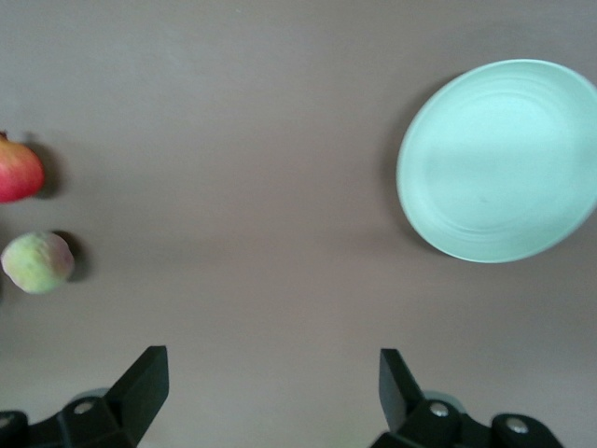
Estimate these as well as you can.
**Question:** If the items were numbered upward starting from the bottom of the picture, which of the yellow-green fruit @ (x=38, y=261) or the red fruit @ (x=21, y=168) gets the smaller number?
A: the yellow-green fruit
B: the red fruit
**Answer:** A

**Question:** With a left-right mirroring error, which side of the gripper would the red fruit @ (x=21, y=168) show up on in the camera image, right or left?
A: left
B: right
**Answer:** B

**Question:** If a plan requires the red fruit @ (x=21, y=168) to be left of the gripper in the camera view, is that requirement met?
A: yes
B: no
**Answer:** A

